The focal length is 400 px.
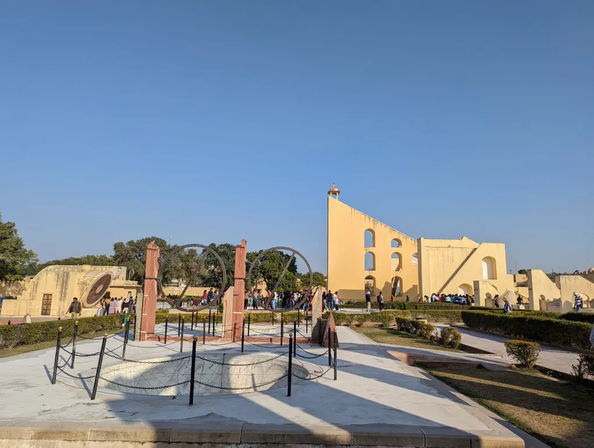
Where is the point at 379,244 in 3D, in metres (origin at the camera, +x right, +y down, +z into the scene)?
(6.88, 1.68, 33.53)

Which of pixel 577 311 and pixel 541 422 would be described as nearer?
pixel 541 422

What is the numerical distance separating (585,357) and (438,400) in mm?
3607

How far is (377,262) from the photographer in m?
33.1

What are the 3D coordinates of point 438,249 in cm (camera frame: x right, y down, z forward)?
(1125, 207, 3198)

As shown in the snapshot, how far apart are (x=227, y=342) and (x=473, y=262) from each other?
2455 cm

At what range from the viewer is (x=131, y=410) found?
212 inches

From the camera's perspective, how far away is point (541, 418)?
541cm

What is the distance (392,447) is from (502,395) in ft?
10.5

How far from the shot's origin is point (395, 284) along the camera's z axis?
110ft

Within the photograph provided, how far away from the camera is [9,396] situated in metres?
6.12

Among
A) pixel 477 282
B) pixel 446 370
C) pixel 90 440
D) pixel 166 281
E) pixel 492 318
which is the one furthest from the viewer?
pixel 166 281

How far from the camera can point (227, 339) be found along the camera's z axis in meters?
12.5

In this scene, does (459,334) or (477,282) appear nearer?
(459,334)

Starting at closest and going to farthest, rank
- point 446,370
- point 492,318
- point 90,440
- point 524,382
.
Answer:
point 90,440, point 524,382, point 446,370, point 492,318

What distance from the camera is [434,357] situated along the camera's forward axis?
377 inches

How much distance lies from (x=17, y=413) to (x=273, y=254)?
34.7 m

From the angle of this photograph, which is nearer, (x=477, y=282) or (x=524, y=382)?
(x=524, y=382)

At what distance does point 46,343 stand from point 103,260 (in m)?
42.3

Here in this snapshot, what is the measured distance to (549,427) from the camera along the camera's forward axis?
5055 mm

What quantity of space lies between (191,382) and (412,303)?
21928 mm

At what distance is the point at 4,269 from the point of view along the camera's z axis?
25719 mm

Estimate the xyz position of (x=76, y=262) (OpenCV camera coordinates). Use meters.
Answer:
(-27.65, 4.86, 50.34)
